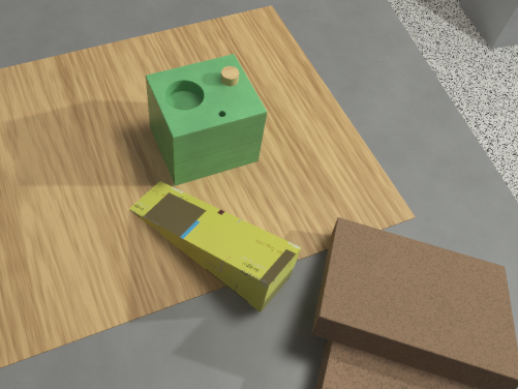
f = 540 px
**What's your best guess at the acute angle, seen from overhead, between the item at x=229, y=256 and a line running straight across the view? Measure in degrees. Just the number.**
37

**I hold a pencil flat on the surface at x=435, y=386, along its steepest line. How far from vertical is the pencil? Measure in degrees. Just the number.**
90

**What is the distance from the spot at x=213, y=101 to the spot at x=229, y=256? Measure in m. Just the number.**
0.144

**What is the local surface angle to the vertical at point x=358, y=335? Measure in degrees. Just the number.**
18

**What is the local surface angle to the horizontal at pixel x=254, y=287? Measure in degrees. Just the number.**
90

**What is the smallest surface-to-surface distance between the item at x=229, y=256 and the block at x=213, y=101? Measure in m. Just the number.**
0.005

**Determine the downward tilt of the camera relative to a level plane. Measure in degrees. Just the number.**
56

